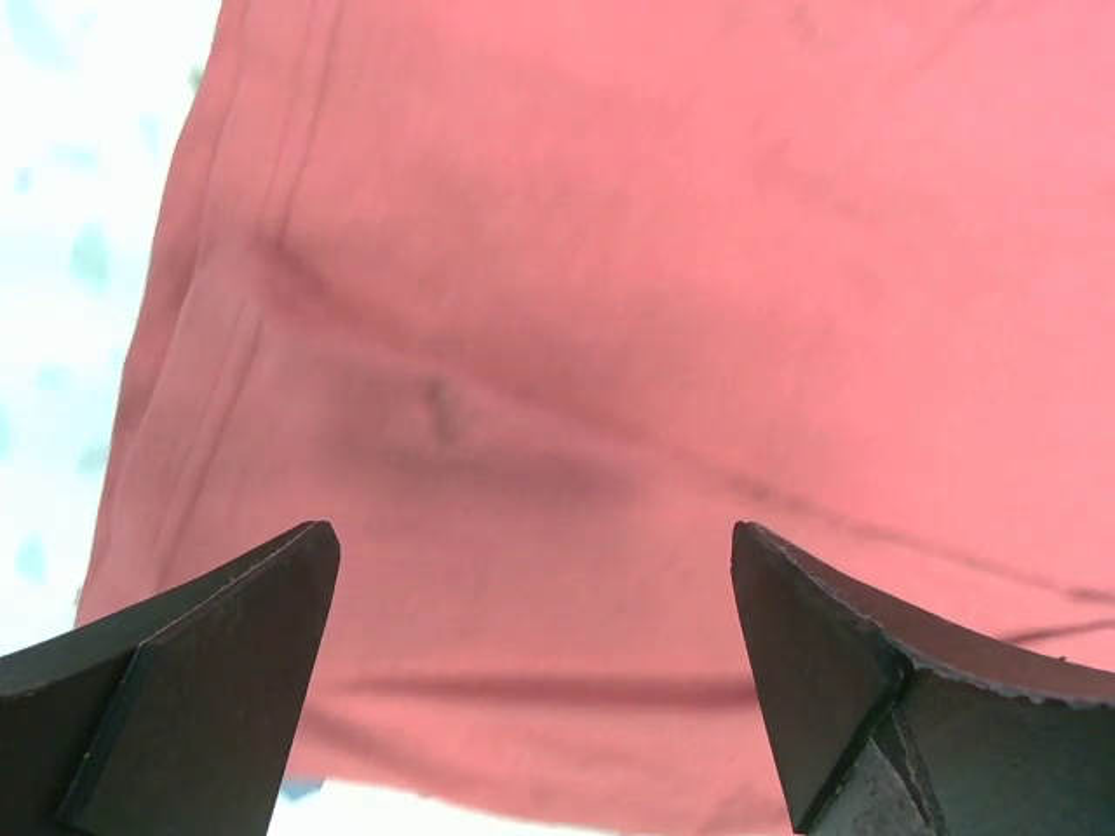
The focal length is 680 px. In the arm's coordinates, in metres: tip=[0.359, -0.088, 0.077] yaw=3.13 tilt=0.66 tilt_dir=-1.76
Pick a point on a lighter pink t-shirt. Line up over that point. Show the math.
Lighter pink t-shirt: pixel (535, 295)
Spot straight below the gripper: (510, 462)
Gap right in the image ≈ 0.008 m
Gap up in the image ≈ 0.051 m
Image right, in the arm's axes = (cos(yaw), sin(yaw)) = (cos(3.13), sin(3.13)) = (-1.000, 0.012)
Image up, in the arm's axes = (-sin(yaw), cos(yaw)) = (-0.012, -1.000)
Move = gap right × image right + gap up × image up = 0.008 × (-1.000, 0.012) + 0.051 × (-0.012, -1.000) = (-0.009, -0.051) m
Goal = tip + move = (0.359, -0.088) + (-0.009, -0.051) = (0.350, -0.139) m
Distance to move = √((-0.009)² + (-0.051)²) = 0.052 m
Already lined up (within 0.02 m)? 0.052 ≥ 0.02, so no
